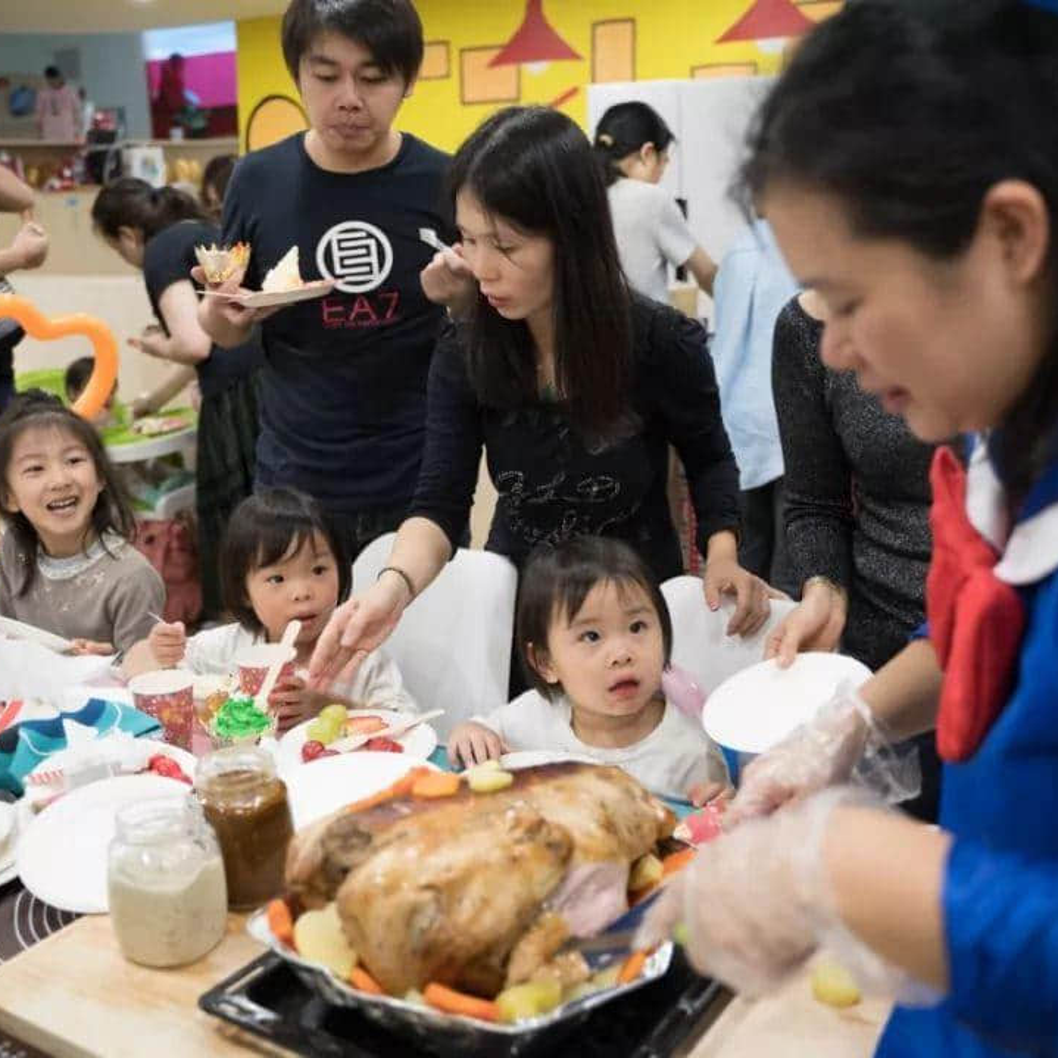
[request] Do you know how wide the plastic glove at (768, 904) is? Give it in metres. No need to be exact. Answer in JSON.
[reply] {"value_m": 0.1}
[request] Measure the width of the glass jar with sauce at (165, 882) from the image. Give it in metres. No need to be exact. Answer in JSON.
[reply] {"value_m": 0.1}
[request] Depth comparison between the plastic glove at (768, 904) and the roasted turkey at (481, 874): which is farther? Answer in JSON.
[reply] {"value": "roasted turkey"}
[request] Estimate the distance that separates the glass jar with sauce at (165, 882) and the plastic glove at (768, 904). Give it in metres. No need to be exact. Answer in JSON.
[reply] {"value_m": 0.6}
